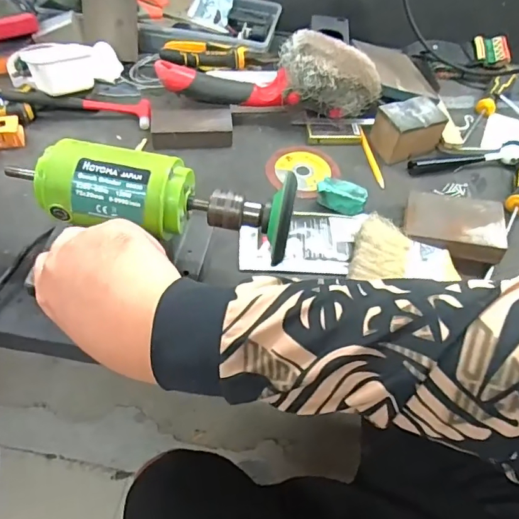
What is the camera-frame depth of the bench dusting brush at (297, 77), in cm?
58.4
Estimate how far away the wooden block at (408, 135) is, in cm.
58.1
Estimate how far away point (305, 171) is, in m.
0.561
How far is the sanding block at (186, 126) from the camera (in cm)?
57.9
